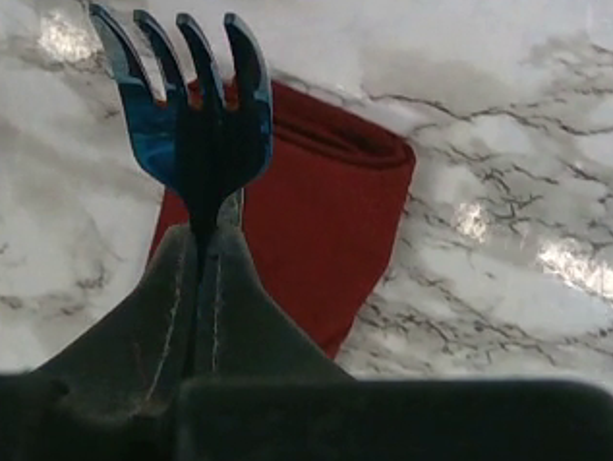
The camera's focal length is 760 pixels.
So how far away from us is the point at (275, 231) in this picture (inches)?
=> About 11.5 in from the camera.
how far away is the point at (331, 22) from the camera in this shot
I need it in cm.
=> Around 28.0 cm.
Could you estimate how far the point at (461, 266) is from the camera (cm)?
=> The camera is 30.5 cm from the point at (461, 266).
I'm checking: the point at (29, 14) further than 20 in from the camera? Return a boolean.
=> false
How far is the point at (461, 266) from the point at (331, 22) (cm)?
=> It comes to 10.7 cm.
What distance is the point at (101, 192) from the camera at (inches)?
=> That's 13.1 in.
